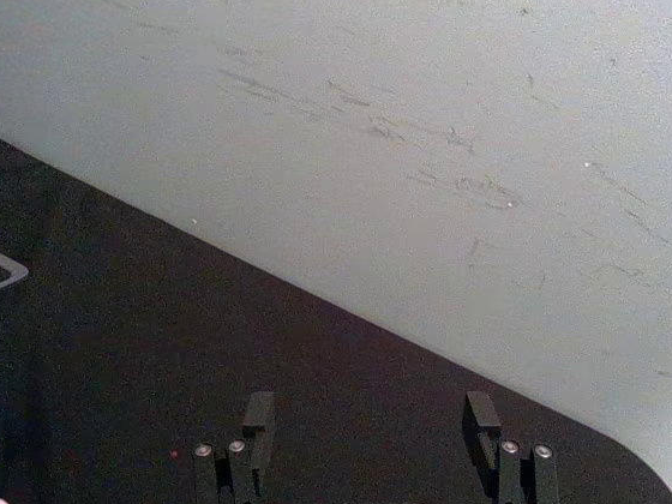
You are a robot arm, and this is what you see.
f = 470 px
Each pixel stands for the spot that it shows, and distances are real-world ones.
> Find the distance between the spot at [93, 433] and the spot at [281, 180].
25.3 centimetres.
> Find the distance between the spot at [460, 486] and the spot at [399, 473].
4.5 centimetres.
> Find the distance between the spot at [592, 241] and the spot at [508, 15].
18.3 centimetres.
> Can you tell me whether the spot at [592, 241] or the spot at [281, 180] is closer to the camera?
The spot at [592, 241].
> What's the distance to the spot at [399, 473] from the camera position?
30.7 centimetres.
